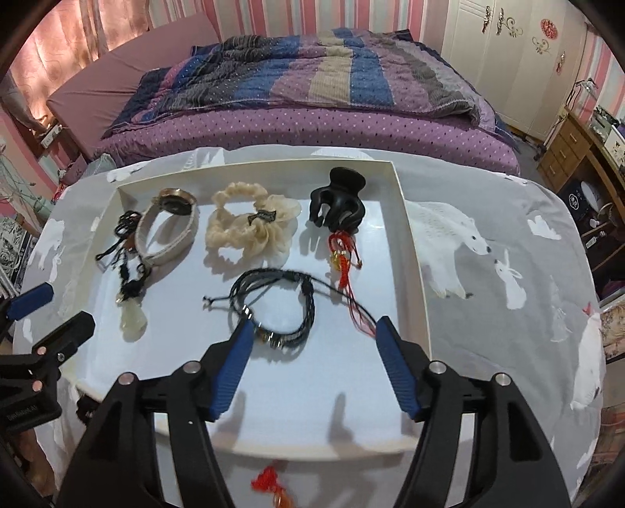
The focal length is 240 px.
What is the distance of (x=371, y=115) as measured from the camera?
75.1 centimetres

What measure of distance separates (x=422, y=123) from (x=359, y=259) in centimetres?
80.8

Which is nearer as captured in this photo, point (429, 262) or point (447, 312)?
point (447, 312)

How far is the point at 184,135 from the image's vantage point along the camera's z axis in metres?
0.830

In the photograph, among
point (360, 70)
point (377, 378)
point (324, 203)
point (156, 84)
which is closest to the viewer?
point (377, 378)

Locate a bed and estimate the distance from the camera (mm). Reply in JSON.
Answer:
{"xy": [313, 77], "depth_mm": 834}

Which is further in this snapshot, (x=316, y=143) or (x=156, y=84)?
(x=156, y=84)

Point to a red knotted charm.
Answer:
(270, 485)

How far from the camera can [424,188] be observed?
0.235 meters

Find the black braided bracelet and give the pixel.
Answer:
[274, 309]

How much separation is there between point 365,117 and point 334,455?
35.98 inches

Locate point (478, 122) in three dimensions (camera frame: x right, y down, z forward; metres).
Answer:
(0.680, -0.552, 0.702)

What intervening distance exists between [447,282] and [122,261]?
327 millimetres

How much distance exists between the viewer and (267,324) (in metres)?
0.179

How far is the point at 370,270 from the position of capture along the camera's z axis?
196mm

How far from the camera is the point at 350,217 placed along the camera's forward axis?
188 mm

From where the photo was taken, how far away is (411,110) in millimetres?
719

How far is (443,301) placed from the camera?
0.591ft

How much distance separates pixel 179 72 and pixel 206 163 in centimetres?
139.9

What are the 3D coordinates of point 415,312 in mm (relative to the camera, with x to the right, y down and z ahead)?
(73, 40, 158)

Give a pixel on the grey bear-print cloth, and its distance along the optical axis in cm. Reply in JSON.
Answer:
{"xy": [488, 273], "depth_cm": 18.6}
